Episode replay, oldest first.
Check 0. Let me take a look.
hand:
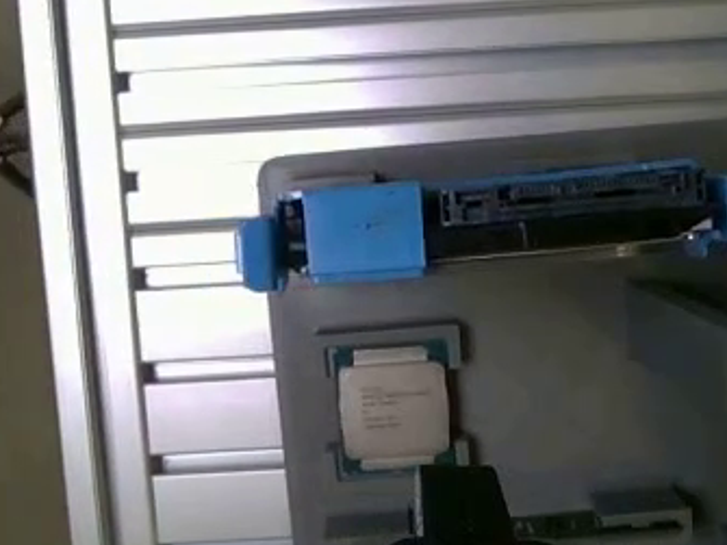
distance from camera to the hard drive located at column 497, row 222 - 0.193 meters
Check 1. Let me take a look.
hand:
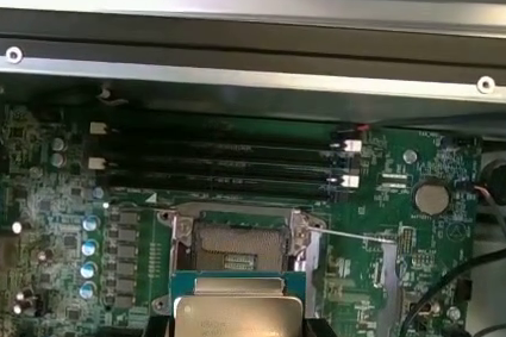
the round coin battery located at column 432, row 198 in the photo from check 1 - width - 0.023 meters
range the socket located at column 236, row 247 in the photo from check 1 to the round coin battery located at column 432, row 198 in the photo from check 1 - 0.122 meters
